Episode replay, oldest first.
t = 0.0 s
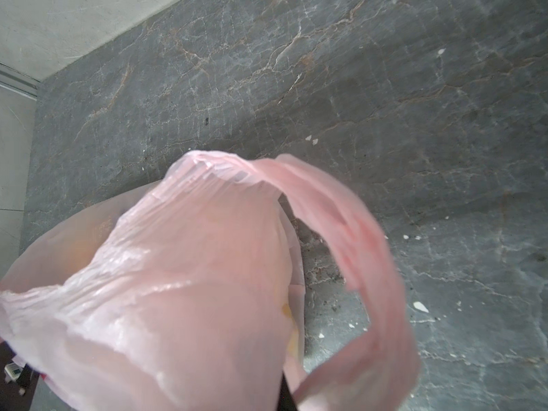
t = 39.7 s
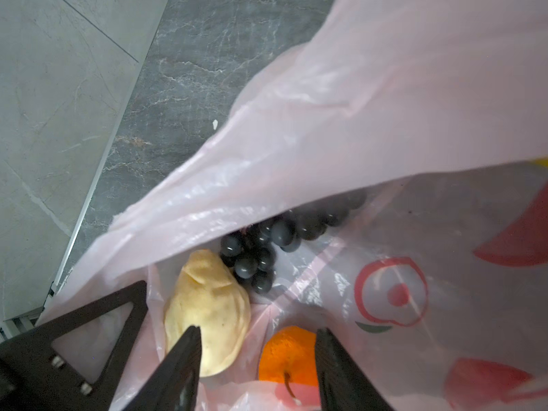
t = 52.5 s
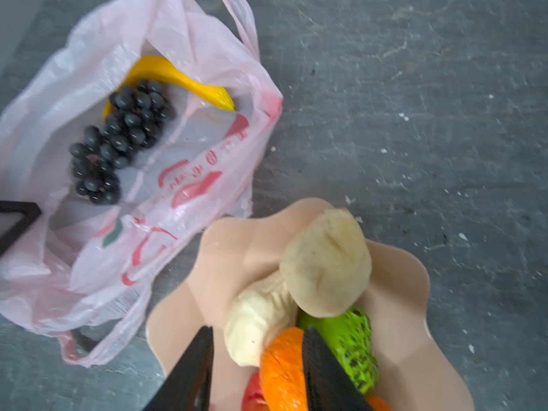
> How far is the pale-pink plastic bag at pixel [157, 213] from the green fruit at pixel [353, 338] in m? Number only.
0.192
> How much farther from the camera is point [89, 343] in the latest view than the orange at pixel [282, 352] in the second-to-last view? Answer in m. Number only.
0.087
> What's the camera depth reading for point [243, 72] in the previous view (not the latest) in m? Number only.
0.240
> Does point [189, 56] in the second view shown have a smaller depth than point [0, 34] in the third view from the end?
Yep.
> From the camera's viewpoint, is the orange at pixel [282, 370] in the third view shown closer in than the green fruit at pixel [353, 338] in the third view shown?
Yep.
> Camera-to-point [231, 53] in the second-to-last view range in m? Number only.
0.249
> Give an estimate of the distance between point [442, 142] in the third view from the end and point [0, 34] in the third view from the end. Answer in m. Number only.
0.719
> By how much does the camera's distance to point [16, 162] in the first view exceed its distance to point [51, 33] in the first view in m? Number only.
0.120
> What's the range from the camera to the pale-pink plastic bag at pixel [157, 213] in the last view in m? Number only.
0.204
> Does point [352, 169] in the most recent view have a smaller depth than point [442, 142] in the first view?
Nope.
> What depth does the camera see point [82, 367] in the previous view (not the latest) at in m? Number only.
0.129
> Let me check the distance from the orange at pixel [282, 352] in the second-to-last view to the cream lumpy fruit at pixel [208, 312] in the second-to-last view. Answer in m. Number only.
0.059
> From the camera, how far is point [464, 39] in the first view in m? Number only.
0.179
